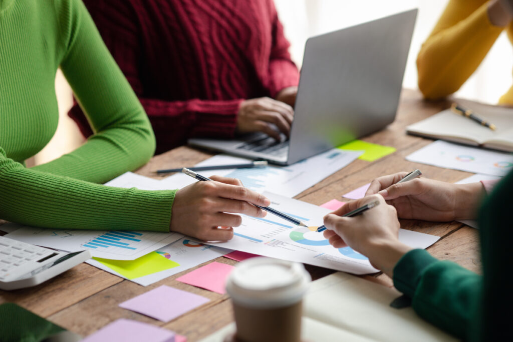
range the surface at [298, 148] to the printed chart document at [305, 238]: 29.9 centimeters
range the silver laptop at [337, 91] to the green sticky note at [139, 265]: 50.7 centimeters
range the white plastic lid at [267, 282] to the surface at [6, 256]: 40.4 centimeters
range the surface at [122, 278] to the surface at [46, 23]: 53.2 centimeters
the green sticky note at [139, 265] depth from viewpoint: 94.8 centimeters
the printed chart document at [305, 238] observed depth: 99.6 centimeters
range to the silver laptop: 127.8 centimeters
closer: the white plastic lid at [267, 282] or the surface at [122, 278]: the white plastic lid at [267, 282]
